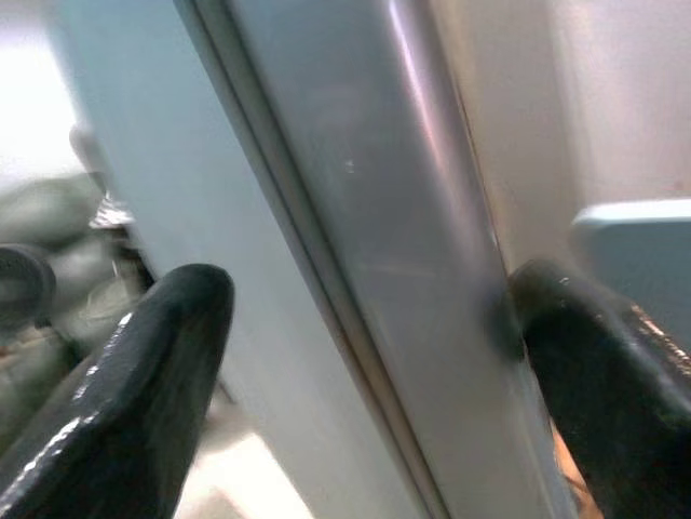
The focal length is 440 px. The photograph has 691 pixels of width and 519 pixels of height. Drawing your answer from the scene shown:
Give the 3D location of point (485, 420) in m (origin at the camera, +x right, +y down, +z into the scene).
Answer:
(0.034, 0.040, 0.104)

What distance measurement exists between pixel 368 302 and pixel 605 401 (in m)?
0.051

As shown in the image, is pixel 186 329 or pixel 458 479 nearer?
pixel 186 329

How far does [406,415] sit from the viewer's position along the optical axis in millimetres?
117

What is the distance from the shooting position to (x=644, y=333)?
6.5 cm

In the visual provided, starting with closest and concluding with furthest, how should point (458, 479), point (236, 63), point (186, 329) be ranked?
point (186, 329) < point (236, 63) < point (458, 479)

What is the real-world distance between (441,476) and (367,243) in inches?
2.93

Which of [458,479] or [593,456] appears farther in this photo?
[458,479]

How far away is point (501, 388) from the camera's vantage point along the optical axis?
3.82 inches

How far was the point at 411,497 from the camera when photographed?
0.133 m

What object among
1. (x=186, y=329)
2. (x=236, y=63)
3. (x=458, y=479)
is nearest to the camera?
(x=186, y=329)

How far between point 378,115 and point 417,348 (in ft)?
0.176

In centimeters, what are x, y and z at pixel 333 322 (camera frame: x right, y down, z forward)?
(-0.3, 1.8, 11.5)

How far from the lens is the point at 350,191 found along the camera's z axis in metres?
0.092

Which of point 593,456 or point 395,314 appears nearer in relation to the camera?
point 593,456

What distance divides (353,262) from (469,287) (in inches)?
1.04

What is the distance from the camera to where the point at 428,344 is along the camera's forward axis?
10.0 cm

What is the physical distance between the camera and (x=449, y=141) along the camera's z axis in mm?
83

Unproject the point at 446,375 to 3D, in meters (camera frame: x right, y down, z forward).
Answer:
(0.024, 0.029, 0.102)

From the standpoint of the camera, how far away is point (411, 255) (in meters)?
0.092

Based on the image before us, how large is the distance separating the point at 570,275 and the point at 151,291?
8.0cm

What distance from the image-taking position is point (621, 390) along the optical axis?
0.212 feet

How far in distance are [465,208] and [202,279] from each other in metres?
0.053
